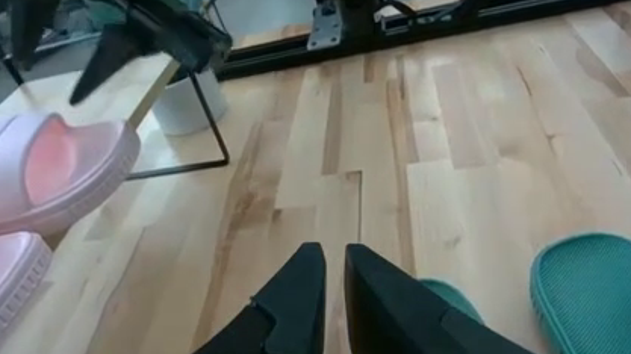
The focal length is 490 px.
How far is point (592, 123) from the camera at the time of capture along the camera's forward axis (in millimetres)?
475

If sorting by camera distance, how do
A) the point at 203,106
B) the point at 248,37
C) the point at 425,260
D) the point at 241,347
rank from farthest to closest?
the point at 248,37 > the point at 203,106 > the point at 425,260 > the point at 241,347

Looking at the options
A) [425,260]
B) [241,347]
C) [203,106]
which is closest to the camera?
[241,347]

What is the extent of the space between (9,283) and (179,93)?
1.370 feet

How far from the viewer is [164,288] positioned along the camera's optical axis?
1.448 feet

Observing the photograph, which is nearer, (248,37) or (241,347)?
(241,347)

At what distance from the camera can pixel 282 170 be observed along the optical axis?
54.7cm

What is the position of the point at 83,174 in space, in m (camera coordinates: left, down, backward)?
(0.130, -0.001, -0.268)

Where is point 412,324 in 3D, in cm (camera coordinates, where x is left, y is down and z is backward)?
(-1.3, 2.1, -6.9)

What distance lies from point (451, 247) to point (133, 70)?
1.081ft

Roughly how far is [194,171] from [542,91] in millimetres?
401

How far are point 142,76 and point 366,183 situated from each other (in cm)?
23.7

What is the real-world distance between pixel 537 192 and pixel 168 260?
0.344 metres

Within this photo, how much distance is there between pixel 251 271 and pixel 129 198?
22.1cm

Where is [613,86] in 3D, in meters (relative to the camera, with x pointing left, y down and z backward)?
(-0.300, -0.091, -0.509)

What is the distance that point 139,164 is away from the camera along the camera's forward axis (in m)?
0.628

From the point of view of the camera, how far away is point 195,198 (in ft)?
1.770

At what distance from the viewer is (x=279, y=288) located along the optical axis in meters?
0.081

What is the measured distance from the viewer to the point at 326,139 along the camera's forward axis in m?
0.572

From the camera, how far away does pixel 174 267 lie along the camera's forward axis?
46.1 centimetres

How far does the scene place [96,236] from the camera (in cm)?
52.6

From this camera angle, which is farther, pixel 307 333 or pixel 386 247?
pixel 386 247

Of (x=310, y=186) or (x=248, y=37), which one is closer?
(x=310, y=186)
